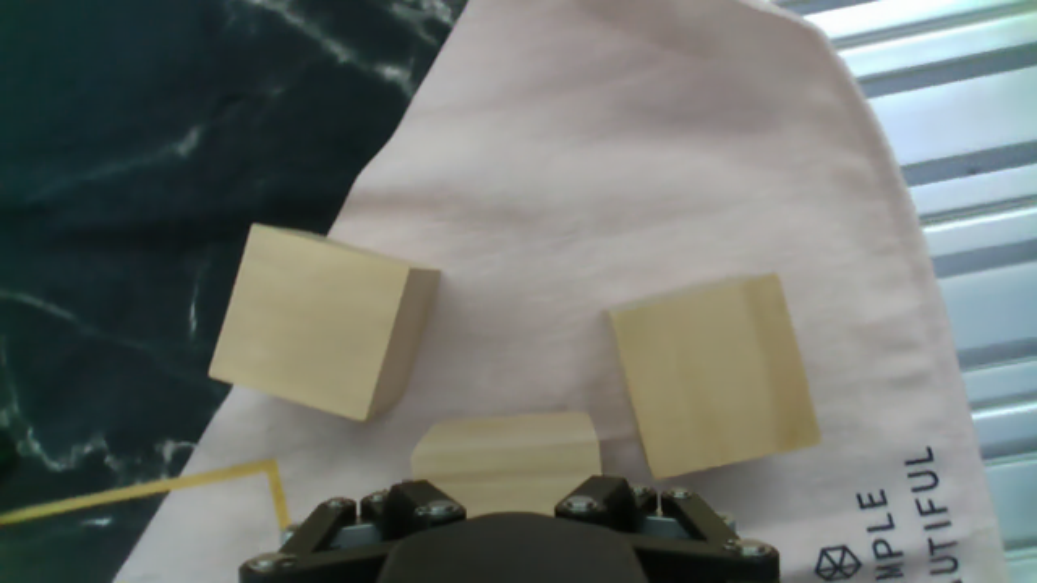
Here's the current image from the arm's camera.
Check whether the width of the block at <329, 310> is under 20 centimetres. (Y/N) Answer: Y.
